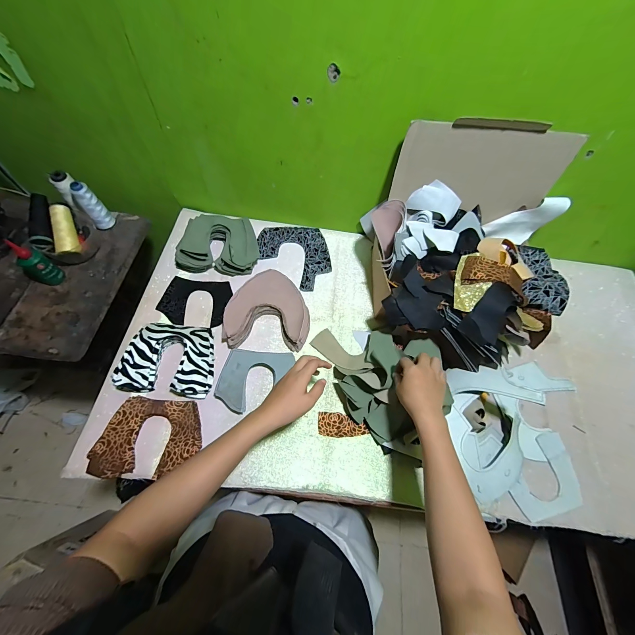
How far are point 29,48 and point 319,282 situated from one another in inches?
25.15

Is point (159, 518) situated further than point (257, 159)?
No

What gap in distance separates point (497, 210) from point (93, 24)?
76.9 cm

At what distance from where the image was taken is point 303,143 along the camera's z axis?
1.795 ft

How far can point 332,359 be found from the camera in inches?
23.00

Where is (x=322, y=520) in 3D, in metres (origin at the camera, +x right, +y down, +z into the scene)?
(0.009, 0.347, 0.477)

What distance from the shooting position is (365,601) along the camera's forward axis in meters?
0.367

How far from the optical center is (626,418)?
0.560 metres

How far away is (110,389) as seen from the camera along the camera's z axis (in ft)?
1.712

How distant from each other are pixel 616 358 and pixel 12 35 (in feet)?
4.207

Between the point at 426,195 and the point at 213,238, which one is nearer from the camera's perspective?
the point at 426,195

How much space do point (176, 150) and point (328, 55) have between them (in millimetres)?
354

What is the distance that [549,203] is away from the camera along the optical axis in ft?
1.829

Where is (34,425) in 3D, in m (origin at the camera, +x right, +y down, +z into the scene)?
(-1.133, 0.431, 1.115)

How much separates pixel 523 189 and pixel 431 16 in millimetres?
345

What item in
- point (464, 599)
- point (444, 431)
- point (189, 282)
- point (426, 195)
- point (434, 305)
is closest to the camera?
point (464, 599)

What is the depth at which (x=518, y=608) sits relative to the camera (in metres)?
0.954

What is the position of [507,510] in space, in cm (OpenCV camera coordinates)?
(32.9, 33.4, 48.1)

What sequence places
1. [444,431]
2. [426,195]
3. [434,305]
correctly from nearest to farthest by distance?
[444,431], [434,305], [426,195]

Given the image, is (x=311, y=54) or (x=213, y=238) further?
(x=213, y=238)

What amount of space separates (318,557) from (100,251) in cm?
76.1

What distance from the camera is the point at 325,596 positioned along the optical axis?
228 mm

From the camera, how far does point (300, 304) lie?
0.600 m
